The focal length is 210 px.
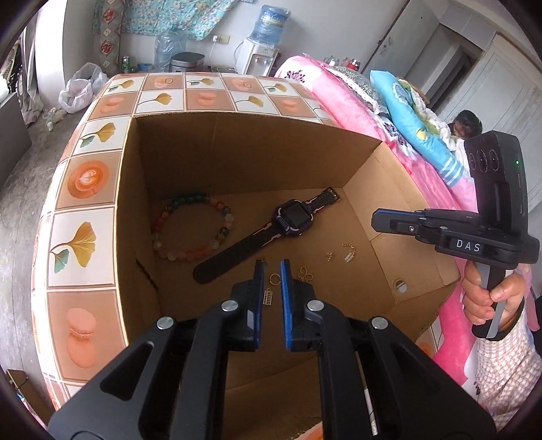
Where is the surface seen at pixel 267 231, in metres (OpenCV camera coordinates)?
(-0.005, 0.018, 0.233)

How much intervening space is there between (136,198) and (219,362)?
0.416 feet

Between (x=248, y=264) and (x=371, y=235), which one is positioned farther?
(x=371, y=235)

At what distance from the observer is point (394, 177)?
0.792ft

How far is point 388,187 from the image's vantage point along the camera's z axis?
25.4 centimetres

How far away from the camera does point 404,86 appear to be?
2.115ft

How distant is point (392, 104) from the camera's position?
0.590 metres

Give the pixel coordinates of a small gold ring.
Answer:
(274, 279)

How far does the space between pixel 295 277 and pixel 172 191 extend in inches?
6.49

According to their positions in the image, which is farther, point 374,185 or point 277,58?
point 277,58

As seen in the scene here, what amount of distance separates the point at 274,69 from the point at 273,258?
1962 mm

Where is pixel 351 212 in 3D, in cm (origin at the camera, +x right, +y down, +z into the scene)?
(12.4, -0.6, 31.3)

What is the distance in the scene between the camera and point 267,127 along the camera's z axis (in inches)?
7.30

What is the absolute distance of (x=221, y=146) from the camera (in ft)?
0.610

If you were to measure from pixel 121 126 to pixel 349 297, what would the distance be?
0.417 metres

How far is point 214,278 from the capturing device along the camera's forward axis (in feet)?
0.620

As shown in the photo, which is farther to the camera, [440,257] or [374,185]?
[374,185]

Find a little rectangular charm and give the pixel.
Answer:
(268,296)

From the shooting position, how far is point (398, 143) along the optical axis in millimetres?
495
